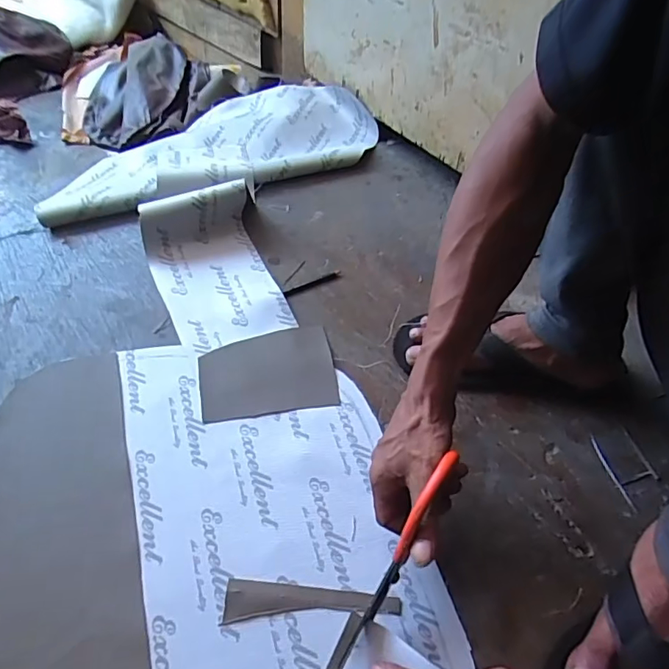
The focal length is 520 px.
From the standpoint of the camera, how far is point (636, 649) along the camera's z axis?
0.420 m

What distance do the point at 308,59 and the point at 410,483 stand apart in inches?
33.10

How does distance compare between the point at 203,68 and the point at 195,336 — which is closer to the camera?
the point at 195,336

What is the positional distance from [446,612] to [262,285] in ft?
1.409

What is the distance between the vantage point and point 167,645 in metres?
0.434

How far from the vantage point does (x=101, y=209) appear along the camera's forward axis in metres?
0.734

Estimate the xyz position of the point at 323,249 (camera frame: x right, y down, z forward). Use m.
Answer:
(-0.015, -0.122, 0.742)

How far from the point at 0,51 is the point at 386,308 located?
109.4 cm

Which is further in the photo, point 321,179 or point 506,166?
point 321,179

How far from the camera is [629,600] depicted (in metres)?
0.446

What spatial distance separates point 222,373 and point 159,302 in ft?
0.470

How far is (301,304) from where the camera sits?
673 mm

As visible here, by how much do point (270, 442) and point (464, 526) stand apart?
21.5 centimetres

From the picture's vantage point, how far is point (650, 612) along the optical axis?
0.429m

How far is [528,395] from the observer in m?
0.608

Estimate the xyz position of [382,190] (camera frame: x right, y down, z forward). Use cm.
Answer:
(7.8, -23.2, 83.0)

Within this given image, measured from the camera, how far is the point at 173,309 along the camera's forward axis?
2.152 feet

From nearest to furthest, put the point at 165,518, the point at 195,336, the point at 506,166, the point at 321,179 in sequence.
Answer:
1. the point at 506,166
2. the point at 165,518
3. the point at 195,336
4. the point at 321,179

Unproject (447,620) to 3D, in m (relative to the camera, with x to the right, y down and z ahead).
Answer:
(0.101, 0.255, 0.461)

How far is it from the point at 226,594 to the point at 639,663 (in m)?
0.348

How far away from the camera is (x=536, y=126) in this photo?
1.232 ft

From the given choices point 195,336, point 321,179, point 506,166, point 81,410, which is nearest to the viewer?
point 506,166

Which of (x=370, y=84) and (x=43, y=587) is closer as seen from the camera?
(x=43, y=587)
